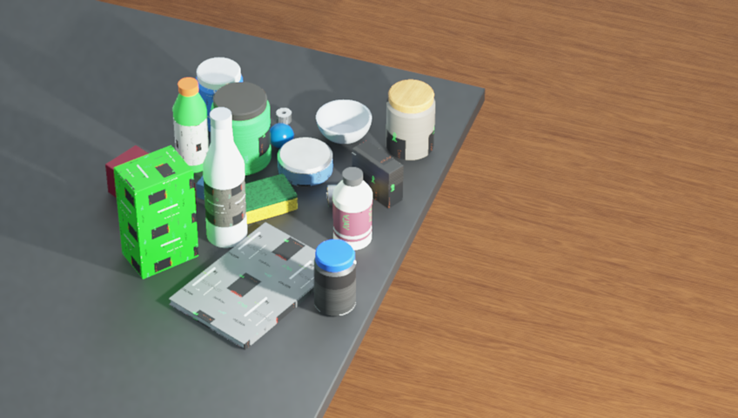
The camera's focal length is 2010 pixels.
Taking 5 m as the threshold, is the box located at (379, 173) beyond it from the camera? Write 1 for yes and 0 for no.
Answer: 0
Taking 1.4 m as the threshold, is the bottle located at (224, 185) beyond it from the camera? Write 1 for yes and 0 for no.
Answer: 1
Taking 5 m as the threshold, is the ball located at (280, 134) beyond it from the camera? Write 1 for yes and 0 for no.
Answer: 0
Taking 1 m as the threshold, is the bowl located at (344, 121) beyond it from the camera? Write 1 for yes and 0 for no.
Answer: 1
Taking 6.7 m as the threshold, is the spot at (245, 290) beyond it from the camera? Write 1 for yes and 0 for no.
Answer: 0
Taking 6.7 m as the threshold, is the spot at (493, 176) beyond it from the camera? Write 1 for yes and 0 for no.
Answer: 0
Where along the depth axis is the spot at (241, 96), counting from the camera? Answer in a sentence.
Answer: Looking through the camera, the spot at (241, 96) is about 3.07 m away.
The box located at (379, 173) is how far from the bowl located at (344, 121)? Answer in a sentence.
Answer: Going straight from the bowl located at (344, 121) to the box located at (379, 173) covers 0.20 m.
